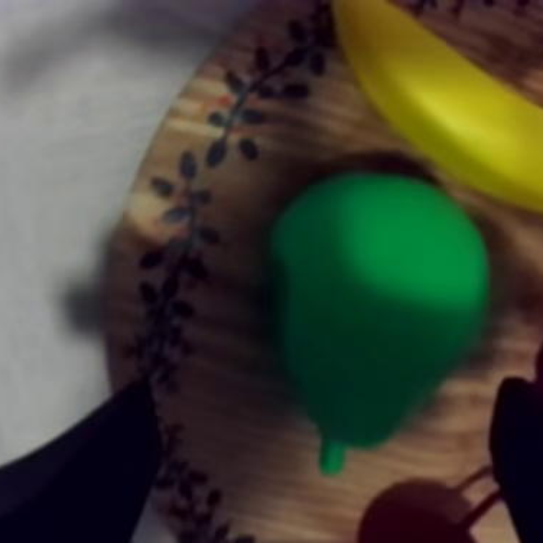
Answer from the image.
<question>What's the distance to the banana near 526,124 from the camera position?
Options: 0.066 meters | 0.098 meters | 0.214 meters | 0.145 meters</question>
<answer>0.145 meters</answer>
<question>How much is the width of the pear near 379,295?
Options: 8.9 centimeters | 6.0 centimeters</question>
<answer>6.0 centimeters</answer>
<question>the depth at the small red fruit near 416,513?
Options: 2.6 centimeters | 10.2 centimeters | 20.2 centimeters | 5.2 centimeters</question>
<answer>20.2 centimeters</answer>
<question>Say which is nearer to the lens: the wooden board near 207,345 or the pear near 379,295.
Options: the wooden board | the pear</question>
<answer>the pear</answer>
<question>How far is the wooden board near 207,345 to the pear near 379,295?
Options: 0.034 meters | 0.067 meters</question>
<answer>0.067 meters</answer>
